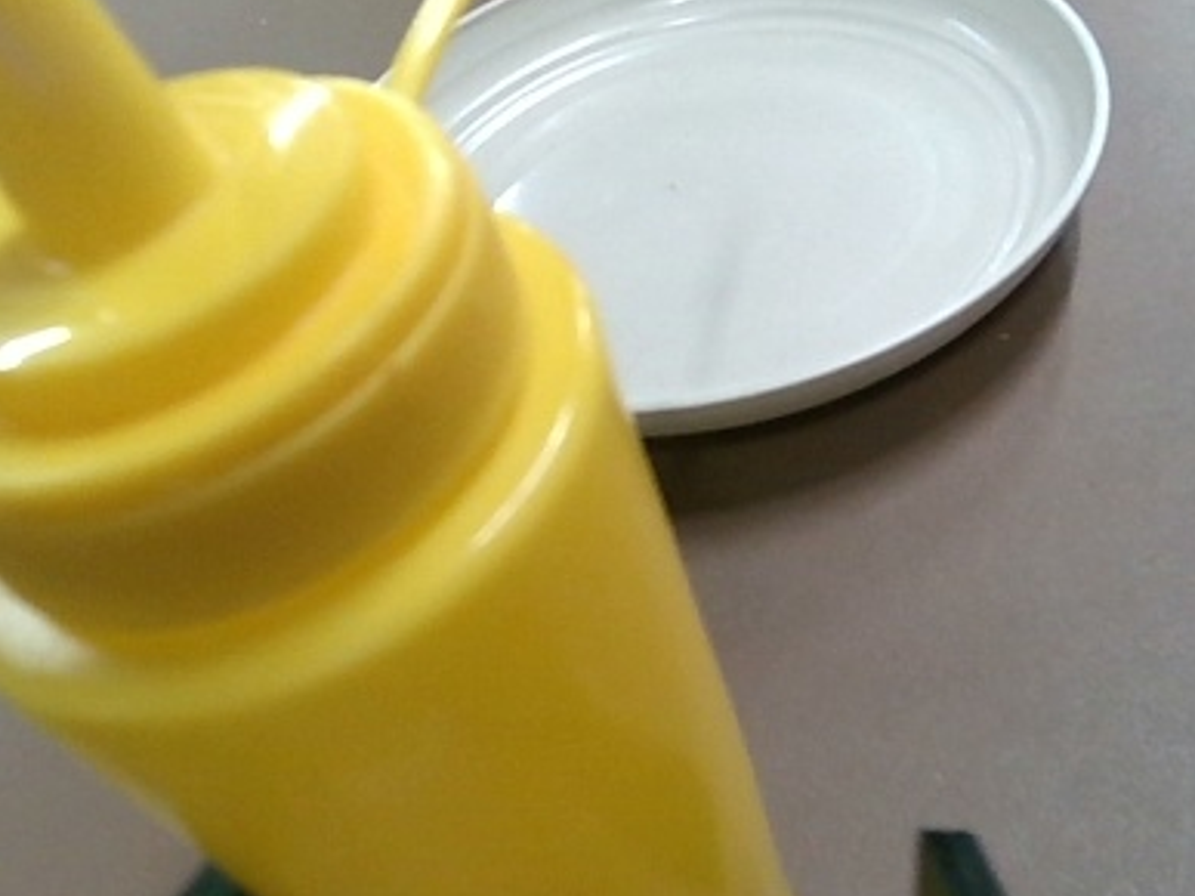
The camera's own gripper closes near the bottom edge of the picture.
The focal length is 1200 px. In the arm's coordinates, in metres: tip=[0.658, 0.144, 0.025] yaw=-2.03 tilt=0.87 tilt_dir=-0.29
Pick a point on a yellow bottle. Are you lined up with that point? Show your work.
Yellow bottle: pixel (365, 647)
Spot straight below the gripper: (617, 866)
Gap right in the picture: about 0.010 m, ignoring height (the point only appears left of the landing spot because of the viewpoint)
Gap up in the picture: about -0.026 m, ignoring height (the point only appears above the landing spot because of the viewpoint)
Picture right, in the arm's axes = (cos(yaw), sin(yaw)) = (cos(-2.03), sin(-2.03)) = (-0.443, -0.896)
Picture up, in the arm's axes = (-sin(yaw), cos(yaw)) = (0.896, -0.443)
Move = gap right * picture right + gap up * picture up = 0.010 * (-0.443, -0.896) + (-0.026) * (0.896, -0.443) = (-0.028, 0.003) m
Target = tip + move = (0.658, 0.144) + (-0.028, 0.003) = (0.630, 0.147) m
Length of the move = sqrt((-0.028)^2 + 0.003^2) = 0.028 m
Lined up (within 0.02 m)? 0.028 >= 0.02, so no
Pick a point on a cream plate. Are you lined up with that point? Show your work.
Cream plate: pixel (782, 162)
Spot straight below the gripper: (617, 866)
Gap right in the picture: about 0.030 m
Gap up in the picture: about 0.194 m
Picture right, in the arm's axes = (cos(yaw), sin(yaw)) = (cos(-2.03), sin(-2.03)) = (-0.443, -0.896)
Picture up, in the arm's axes = (-sin(yaw), cos(yaw)) = (0.896, -0.443)
Move = gap right * picture right + gap up * picture up = 0.030 * (-0.443, -0.896) + 0.194 * (0.896, -0.443) = (0.161, -0.113) m
Target = tip + move = (0.658, 0.144) + (0.161, -0.113) = (0.819, 0.031) m
Length of the move = sqrt(0.161^2 + (-0.113)^2) = 0.197 m
Lined up (within 0.02 m)? 0.197 >= 0.02, so no
